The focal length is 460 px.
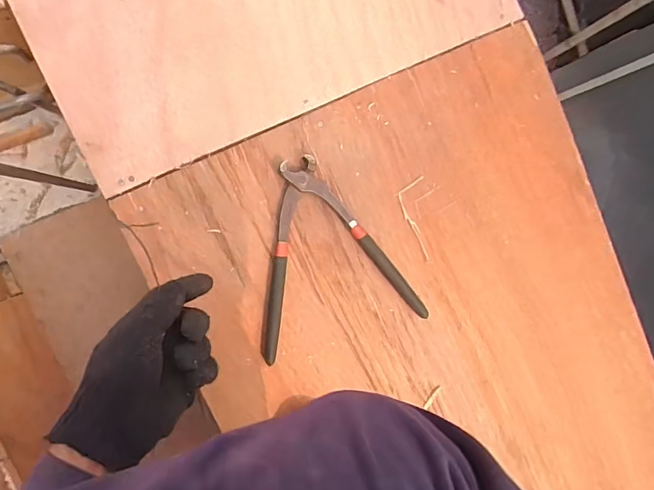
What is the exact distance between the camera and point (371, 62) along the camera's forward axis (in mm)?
515

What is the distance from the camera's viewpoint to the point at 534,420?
0.562 metres

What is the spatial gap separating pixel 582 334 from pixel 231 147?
472mm

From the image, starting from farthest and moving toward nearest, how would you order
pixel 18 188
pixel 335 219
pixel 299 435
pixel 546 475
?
pixel 18 188
pixel 546 475
pixel 335 219
pixel 299 435

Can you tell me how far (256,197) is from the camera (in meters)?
0.499

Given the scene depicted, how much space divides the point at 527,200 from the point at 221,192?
0.351 m

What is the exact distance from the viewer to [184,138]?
0.486m

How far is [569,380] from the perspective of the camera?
1.870 feet

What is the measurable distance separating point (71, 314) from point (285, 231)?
38.3cm

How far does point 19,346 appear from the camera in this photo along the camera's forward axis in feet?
1.897

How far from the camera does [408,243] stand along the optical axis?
527 millimetres

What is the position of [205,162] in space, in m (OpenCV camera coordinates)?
(-0.129, -0.087, 0.490)

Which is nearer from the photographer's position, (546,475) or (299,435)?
(299,435)

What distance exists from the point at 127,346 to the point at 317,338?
228 millimetres

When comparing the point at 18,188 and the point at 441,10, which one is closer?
the point at 441,10

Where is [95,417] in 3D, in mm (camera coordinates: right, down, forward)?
(-162, 120, 321)

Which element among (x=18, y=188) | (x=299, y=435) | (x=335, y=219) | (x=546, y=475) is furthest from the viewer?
(x=18, y=188)

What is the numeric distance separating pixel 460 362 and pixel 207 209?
0.340 m

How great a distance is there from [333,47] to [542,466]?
557 millimetres

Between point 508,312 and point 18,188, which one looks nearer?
point 508,312

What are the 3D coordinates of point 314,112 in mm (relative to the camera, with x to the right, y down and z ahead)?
(-14, -145, 509)

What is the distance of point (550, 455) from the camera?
1.877 feet

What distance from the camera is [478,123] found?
1.762ft
